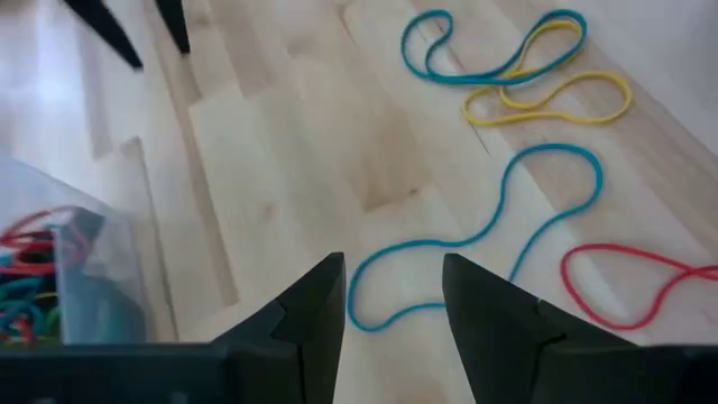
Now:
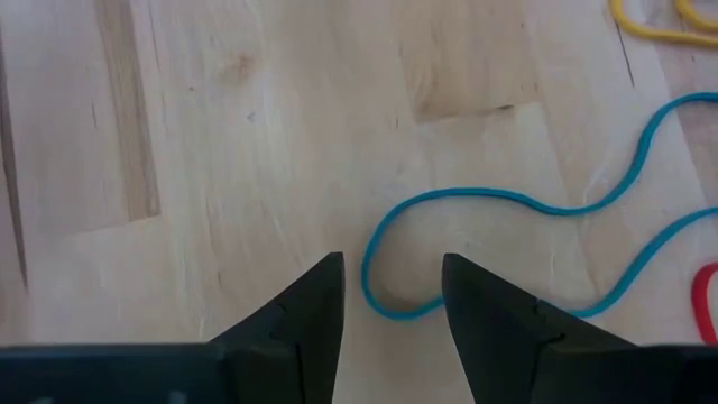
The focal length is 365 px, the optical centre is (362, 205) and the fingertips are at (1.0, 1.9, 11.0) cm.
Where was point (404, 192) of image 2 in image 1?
[364, 255]
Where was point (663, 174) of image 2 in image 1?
[522, 202]
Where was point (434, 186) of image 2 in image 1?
[381, 247]
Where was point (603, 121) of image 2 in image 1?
[475, 181]
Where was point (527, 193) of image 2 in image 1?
[437, 238]
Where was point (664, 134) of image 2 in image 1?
[516, 177]
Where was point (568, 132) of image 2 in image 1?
[454, 194]
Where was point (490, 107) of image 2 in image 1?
[404, 193]
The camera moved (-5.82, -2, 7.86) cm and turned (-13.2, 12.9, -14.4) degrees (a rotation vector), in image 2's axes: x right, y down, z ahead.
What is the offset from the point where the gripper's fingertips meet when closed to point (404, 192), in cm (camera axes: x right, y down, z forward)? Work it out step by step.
Same point in image 1: (364, 255)
Lens distortion: small
Corrected for the turn = (364, 255) rotated by (13.2, -12.9, 14.4) degrees = (279, 160)
Parallax in x = 279 - 404 = -125 px
Pixels from centre = 279 - 362 = -83 px
Depth = (focal length * move right - pixels from centre * move ahead) / parallax = (365 * (-5.82) - (-83) * 7.86) / (-125) = (-2124.3 - (-652.38)) / (-125) = -1471.92 / (-125) = 11.8 cm
Right of the camera = (x - centre x) * depth / focal length = (404 - 362) * 11.8 / 365 = 1.4 cm
Down from the camera = (y - centre y) * depth / focal length = (192 - 205) * 11.8 / 365 = -0.4 cm
Offset = (right, down, depth) - fingertips = (1.4, -0.4, 11.8) - (1.0, 1.9, 11.0) = (0.4, -2.3, 0.8) cm
Would closing now pinch that exact spot? no
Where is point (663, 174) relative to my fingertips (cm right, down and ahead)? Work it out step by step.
Same point in image 1: (522, 202)
Lens distortion: small
Corrected for the turn = (522, 202) rotated by (13.2, -12.9, 14.4) degrees = (440, 148)
Parallax in x = 440 - 663 = -223 px
Pixels from centre = 440 - 362 = 78 px
Depth = (focal length * move right - pixels from centre * move ahead) / parallax = (365 * (-5.82) - 78 * 7.86) / (-223) = (-2124.3 - 613.08) / (-223) = -2737.38 / (-223) = 12.3 cm
Right of the camera: about 10.3 cm
Down from the camera: about -1.1 cm
Offset = (right, down, depth) - fingertips = (10.3, -1.1, 12.3) - (1.0, 1.9, 11.0) = (9.3, -3.0, 1.3) cm
Would closing now pinch that exact spot? no
